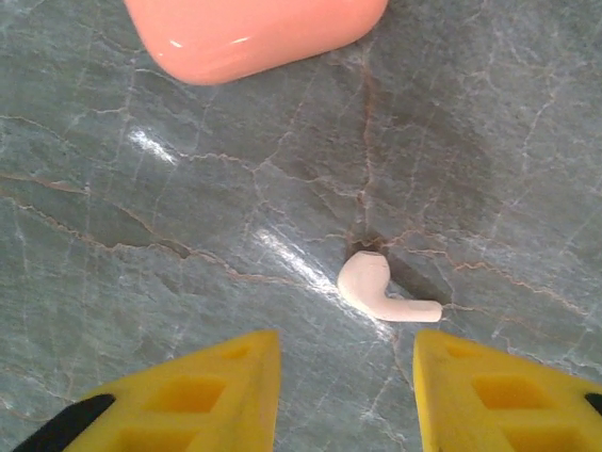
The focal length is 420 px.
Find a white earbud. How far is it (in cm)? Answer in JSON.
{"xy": [365, 273], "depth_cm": 11.8}
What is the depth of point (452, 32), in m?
0.101
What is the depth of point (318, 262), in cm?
12.8
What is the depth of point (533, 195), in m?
0.113
